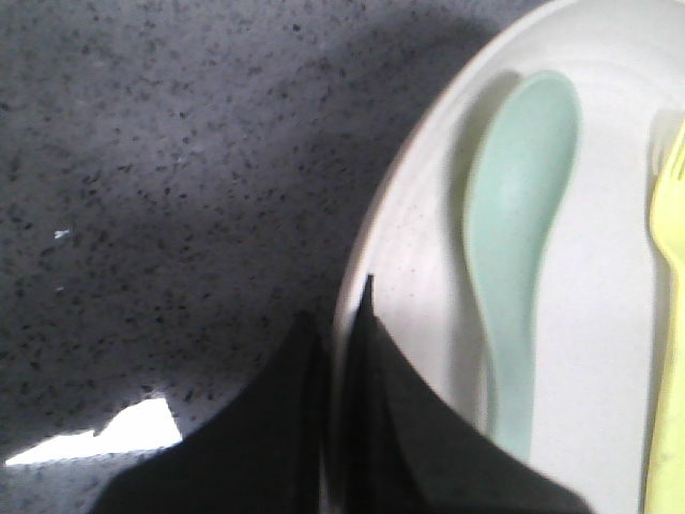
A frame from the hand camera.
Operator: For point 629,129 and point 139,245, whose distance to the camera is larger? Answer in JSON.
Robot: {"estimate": "point 629,129"}
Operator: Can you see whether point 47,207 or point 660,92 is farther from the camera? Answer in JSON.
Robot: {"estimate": "point 660,92"}
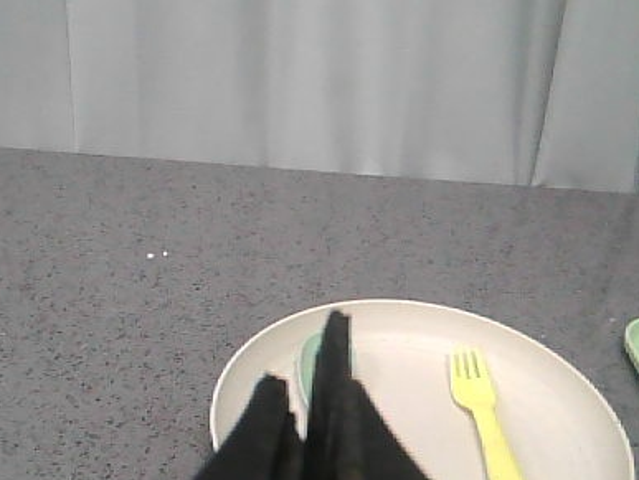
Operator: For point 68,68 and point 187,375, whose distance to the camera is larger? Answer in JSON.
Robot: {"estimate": "point 68,68"}
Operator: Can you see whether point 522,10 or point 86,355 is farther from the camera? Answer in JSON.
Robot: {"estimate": "point 522,10"}
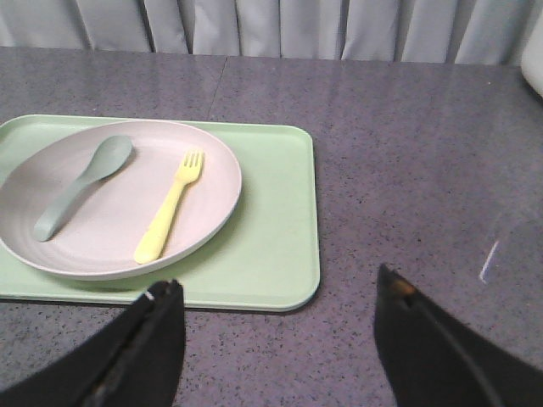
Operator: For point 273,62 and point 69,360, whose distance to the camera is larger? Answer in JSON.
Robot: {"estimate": "point 273,62"}
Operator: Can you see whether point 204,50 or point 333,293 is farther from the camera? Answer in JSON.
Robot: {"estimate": "point 204,50"}
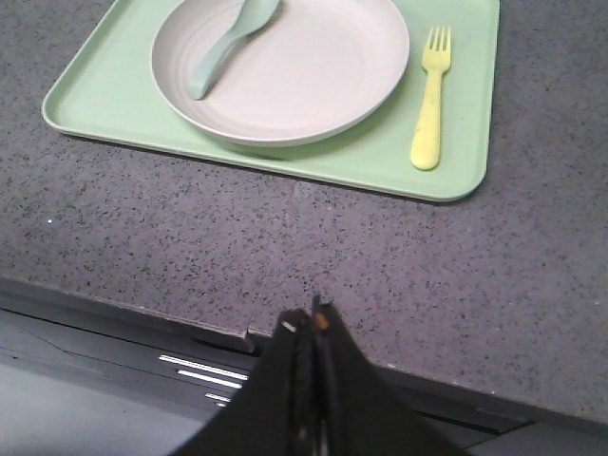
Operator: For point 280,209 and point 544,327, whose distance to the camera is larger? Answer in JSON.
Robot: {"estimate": "point 280,209"}
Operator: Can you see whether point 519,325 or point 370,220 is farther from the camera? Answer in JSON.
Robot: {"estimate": "point 370,220"}
